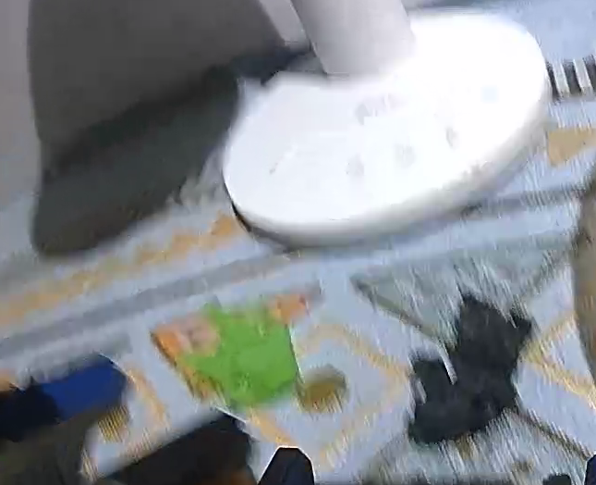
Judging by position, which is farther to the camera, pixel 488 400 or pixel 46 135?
pixel 46 135

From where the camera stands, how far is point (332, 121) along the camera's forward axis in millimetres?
256

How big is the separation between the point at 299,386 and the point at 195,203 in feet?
0.466

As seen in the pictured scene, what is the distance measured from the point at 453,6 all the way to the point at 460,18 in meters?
0.041

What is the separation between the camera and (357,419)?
17.0cm

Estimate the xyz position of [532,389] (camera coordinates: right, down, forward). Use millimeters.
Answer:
(66, 41, 148)

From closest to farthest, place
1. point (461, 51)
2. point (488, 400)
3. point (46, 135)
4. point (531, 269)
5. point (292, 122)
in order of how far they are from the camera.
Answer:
point (488, 400)
point (531, 269)
point (461, 51)
point (292, 122)
point (46, 135)

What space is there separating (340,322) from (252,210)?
0.224 feet

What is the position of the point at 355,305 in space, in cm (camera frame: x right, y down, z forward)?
(2.0, 2.2, 20.1)

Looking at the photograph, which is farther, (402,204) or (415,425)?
(402,204)

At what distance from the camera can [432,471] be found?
0.147 meters

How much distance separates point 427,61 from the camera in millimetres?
254

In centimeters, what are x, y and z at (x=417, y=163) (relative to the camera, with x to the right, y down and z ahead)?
(4.4, -3.0, 21.1)

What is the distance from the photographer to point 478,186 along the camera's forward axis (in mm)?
199

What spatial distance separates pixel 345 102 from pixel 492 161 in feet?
0.292

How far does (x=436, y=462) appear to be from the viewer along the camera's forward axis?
148mm

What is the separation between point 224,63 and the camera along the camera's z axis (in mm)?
369

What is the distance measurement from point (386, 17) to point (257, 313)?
0.147 metres

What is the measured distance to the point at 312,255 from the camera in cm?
22.9

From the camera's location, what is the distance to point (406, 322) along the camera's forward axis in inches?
7.31

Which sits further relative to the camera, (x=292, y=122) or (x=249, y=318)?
(x=292, y=122)

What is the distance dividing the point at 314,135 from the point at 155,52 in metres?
0.175

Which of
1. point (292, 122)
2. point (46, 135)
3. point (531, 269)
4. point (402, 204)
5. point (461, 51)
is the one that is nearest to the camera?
point (531, 269)
